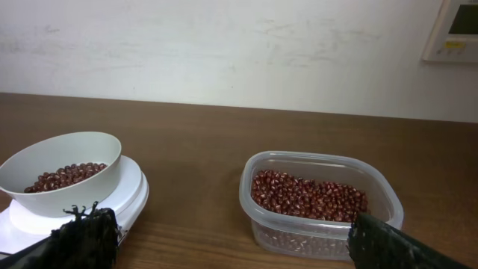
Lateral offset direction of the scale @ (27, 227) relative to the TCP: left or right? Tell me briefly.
Left.
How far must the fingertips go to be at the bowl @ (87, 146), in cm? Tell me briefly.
About 30.9cm from the bowl @ (87, 146).
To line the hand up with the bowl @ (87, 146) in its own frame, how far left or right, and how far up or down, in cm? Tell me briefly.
Move 20.5cm left and 8.0cm down.
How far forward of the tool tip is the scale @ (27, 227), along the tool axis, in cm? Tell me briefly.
Around 11.6cm forward.
